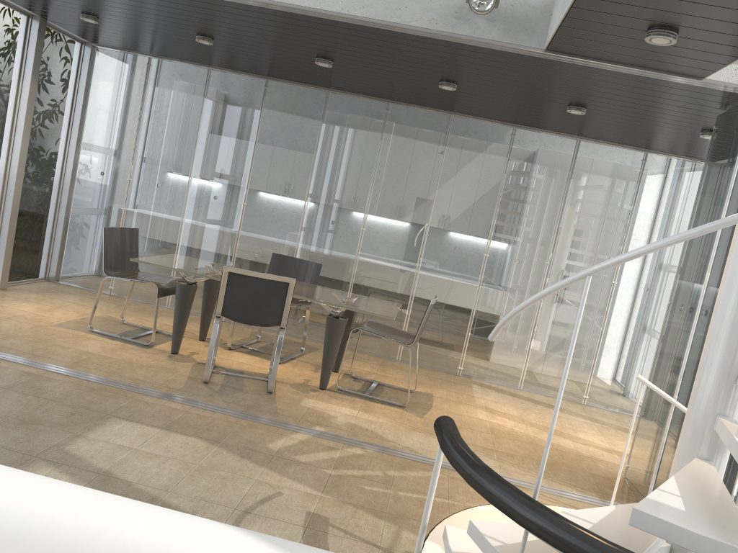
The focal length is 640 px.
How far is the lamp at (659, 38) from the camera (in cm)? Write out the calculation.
Edge pixels: (646, 35), (677, 39)
Physical size ~ 15.6 cm
Apparent size = sqrt((677 - 646)**2 + (39 - 35)**2) = 31 px
Distance from the camera = focal length * physical size / apparent size = 640 * 15.6 / 31 = 322.1 cm
